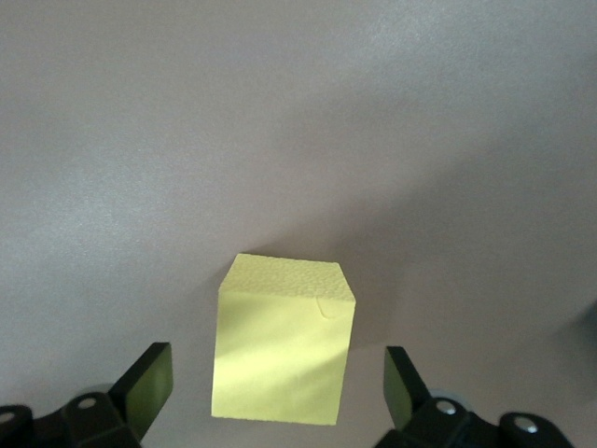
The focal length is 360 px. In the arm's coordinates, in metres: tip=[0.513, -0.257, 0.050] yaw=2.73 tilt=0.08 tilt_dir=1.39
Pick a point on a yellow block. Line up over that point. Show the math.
Yellow block: pixel (284, 310)
Where the gripper would land: (278, 364)
Error right in the picture: about 0.004 m
Error up in the picture: about 0.028 m
Picture right, in the arm's axes = (cos(yaw), sin(yaw)) = (cos(2.73), sin(2.73)) = (-0.916, 0.400)
Picture up, in the arm's axes = (-sin(yaw), cos(yaw)) = (-0.400, -0.916)
Move = error right * picture right + error up * picture up = 0.004 * (-0.916, 0.400) + 0.028 * (-0.400, -0.916) = (-0.015, -0.024) m
Target = tip + move = (0.513, -0.257) + (-0.015, -0.024) = (0.498, -0.281) m
Distance to move = sqrt((-0.015)^2 + (-0.024)^2) = 0.028 m
Lined up already (within 0.02 m)? 0.028 >= 0.02, so no
